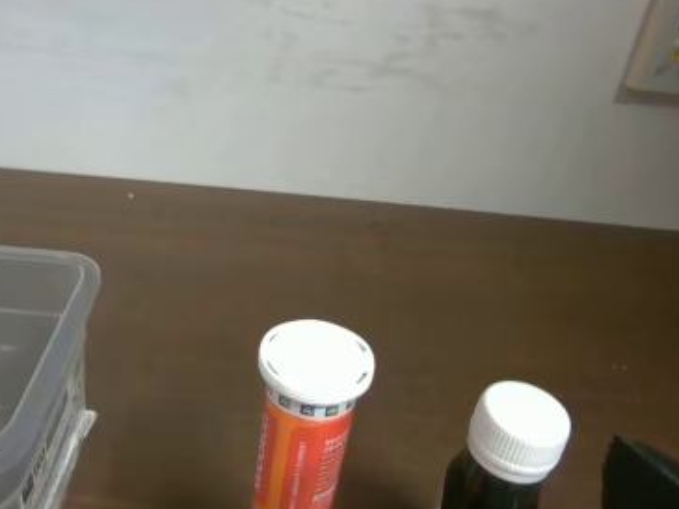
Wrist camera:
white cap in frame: Yes
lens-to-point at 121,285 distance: 44 cm
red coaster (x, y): No red coaster visible
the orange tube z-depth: 17 cm
